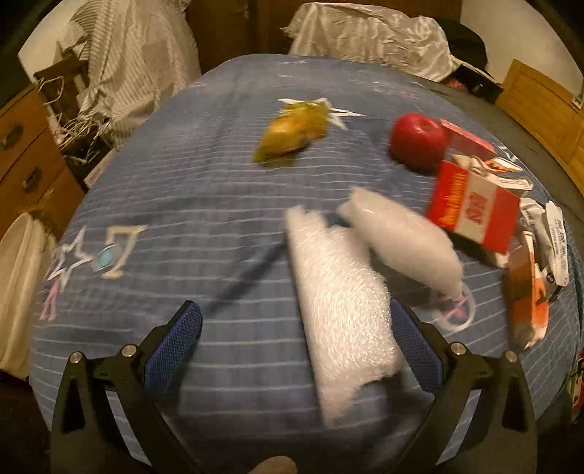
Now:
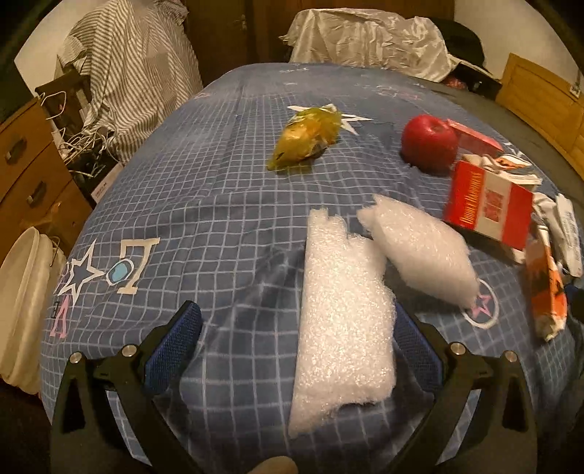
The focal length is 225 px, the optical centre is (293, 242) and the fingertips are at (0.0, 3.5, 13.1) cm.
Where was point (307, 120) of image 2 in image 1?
[296, 114]
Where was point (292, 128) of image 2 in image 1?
[280, 121]
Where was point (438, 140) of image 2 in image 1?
[426, 139]
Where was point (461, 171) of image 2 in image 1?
[445, 171]
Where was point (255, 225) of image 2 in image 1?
[236, 215]
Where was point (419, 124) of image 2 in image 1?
[409, 122]
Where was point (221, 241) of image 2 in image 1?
[203, 230]
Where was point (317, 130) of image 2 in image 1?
[304, 124]
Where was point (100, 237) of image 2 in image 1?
[89, 224]
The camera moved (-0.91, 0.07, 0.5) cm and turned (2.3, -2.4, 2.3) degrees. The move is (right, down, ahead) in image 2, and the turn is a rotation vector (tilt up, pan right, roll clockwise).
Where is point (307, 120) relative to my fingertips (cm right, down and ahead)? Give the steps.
In image 1: (296, 114)
Lens distortion: too large to triangulate
Depth ≈ 22.4 cm
Right of the camera ≈ 1.5 cm
Down from the camera ≈ -13.6 cm
From the fingertips = (right, down, depth) − fingertips = (1.5, -13.6, 22.4) − (0.0, 3.5, 13.1) = (1.5, -17.1, 9.3) cm
Between the fingers? no
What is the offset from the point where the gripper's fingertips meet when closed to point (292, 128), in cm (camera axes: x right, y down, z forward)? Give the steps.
In image 1: (280, 121)
Lens distortion: too large to triangulate
Depth ≈ 21.0 cm
Right of the camera ≈ -0.1 cm
Down from the camera ≈ -11.8 cm
From the fingertips = (right, down, depth) − fingertips = (-0.1, -11.8, 21.0) − (0.0, 3.5, 13.1) = (-0.1, -15.3, 7.9) cm
Between the fingers? no
